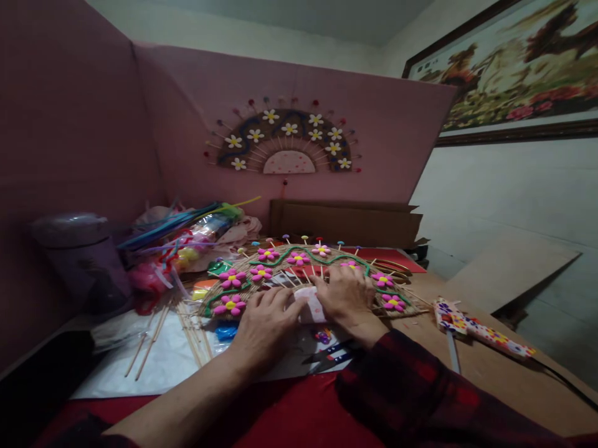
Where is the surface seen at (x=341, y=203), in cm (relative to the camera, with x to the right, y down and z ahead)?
(13.9, -9.0, 65.1)

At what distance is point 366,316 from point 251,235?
410 mm

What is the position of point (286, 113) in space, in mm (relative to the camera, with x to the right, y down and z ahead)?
(-31, -361, 479)

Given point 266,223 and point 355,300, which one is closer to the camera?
point 355,300

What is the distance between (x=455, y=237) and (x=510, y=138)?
2.801ft

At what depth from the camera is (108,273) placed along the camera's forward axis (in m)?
0.275

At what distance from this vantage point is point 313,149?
1.759ft

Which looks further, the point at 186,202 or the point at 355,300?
the point at 186,202

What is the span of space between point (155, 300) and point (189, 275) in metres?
0.092

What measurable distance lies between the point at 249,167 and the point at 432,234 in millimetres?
1675

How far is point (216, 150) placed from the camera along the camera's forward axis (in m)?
0.497

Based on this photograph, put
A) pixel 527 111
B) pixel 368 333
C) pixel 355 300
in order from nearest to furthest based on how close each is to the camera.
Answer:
pixel 368 333, pixel 355 300, pixel 527 111

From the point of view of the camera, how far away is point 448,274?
4.886 feet

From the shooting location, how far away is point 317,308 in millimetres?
332

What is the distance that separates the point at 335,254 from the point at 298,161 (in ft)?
1.134

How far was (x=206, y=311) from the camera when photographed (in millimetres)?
302

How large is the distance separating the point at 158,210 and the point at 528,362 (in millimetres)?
755

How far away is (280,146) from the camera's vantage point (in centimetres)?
51.8

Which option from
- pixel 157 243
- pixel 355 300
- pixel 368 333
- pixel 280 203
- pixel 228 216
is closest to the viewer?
pixel 368 333

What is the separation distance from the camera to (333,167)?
0.575 meters

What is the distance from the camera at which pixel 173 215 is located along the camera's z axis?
449 mm

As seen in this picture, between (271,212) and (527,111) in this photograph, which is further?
(527,111)

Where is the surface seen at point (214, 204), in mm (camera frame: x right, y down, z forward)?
(-234, -72, 531)
